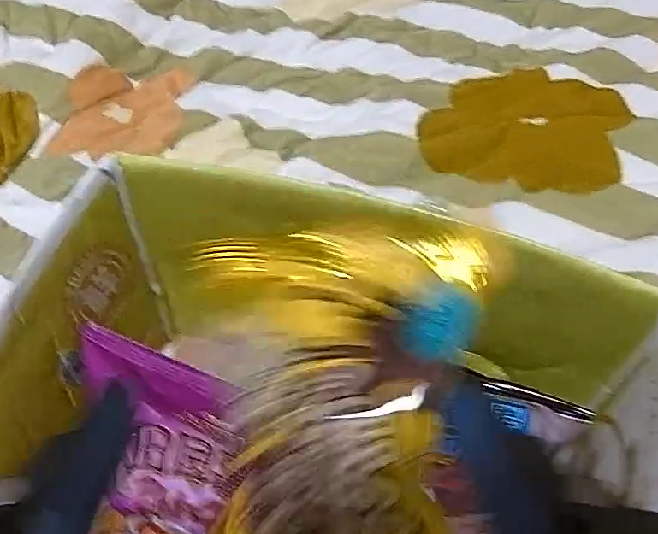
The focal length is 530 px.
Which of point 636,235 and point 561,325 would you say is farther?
point 636,235

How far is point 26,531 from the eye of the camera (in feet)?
0.23

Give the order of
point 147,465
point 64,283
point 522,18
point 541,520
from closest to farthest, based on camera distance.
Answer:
1. point 541,520
2. point 147,465
3. point 64,283
4. point 522,18

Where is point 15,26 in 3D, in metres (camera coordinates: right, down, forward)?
(-0.533, -0.417, 0.720)

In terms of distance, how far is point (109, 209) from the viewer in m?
0.23

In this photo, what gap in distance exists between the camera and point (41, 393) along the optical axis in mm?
208

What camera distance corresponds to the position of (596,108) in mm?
588

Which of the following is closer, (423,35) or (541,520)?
(541,520)

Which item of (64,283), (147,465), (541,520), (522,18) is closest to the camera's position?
(541,520)

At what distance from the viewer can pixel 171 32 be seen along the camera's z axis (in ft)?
2.52

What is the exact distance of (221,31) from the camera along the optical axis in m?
0.76

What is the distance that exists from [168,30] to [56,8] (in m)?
0.21

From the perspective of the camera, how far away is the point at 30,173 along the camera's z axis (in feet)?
2.03

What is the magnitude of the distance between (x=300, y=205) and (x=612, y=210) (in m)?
0.45

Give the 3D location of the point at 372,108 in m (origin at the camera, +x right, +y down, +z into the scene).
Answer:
(0.056, -0.197, 0.634)

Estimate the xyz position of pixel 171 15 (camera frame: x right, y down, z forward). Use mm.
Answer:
(-259, -423, 784)

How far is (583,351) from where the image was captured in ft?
0.64

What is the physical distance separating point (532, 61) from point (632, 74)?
0.15m

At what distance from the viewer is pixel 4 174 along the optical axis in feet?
2.08

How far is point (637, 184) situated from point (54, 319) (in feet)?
1.93

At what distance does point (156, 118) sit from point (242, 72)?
145 millimetres

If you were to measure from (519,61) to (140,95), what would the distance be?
53.5cm

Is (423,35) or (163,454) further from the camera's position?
(423,35)
